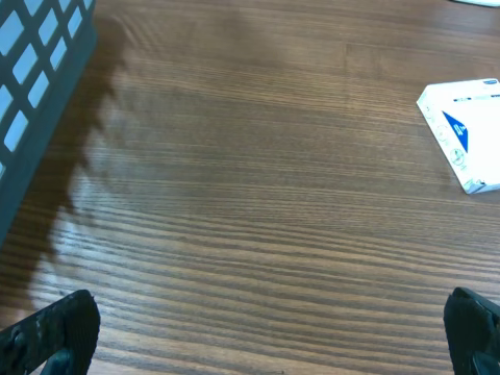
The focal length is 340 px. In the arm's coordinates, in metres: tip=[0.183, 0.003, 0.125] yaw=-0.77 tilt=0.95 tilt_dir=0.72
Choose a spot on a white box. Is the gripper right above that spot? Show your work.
White box: at (496, 152)
Where the gripper would land: (249, 342)
Error right in the image ≈ 0.202 m
Error up in the image ≈ 0.148 m
Image right, in the arm's axes = (cos(yaw), sin(yaw)) = (cos(-0.77), sin(-0.77)) = (0.718, -0.696)
Image up, in the arm's axes = (-sin(yaw), cos(yaw)) = (0.696, 0.718)
Move = error right × image right + error up × image up = 0.202 × (0.718, -0.696) + 0.148 × (0.696, 0.718) = (0.248, -0.034) m
Target = tip + move = (0.183, 0.003) + (0.248, -0.034) = (0.431, -0.031) m
Distance to move = √(0.248² + (-0.034)²) = 0.250 m
Lined up (within 0.02 m)? 0.250 ≥ 0.02, so no
